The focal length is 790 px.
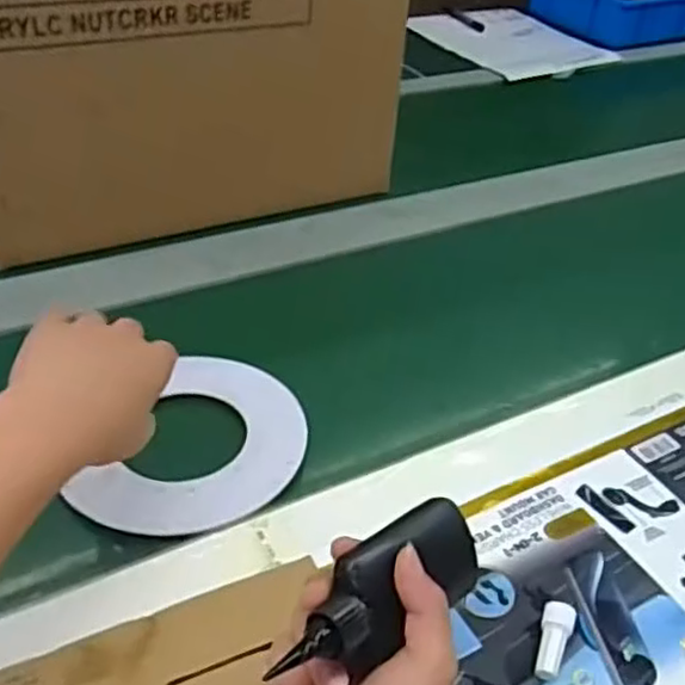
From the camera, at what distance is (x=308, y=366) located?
933mm

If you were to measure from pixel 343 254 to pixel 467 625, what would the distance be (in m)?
0.518

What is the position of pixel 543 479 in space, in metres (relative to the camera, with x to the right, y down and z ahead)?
(0.163, 0.111, 0.629)

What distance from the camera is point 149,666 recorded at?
0.481 meters

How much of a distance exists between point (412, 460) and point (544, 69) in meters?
1.031

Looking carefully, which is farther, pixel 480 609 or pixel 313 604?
pixel 480 609

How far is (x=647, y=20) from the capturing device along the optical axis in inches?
61.88

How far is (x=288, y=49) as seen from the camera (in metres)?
0.844

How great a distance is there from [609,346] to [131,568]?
3.486ft

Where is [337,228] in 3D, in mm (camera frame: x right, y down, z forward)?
(-6, -137, 957)

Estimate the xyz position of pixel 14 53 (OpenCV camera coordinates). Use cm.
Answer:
(-28.2, -24.9, 71.2)

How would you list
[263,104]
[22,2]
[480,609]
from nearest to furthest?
[480,609] → [22,2] → [263,104]

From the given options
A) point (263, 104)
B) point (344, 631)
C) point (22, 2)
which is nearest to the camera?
point (344, 631)

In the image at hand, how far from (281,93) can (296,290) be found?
215mm

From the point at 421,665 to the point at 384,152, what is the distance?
72.4cm

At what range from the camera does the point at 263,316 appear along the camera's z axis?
908 mm

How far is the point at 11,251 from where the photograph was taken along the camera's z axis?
81.7 cm

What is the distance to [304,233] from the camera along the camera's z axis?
944mm

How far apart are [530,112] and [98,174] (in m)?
0.904

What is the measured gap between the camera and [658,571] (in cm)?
55.3

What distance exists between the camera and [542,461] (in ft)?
2.114

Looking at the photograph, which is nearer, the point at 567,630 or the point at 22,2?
the point at 567,630
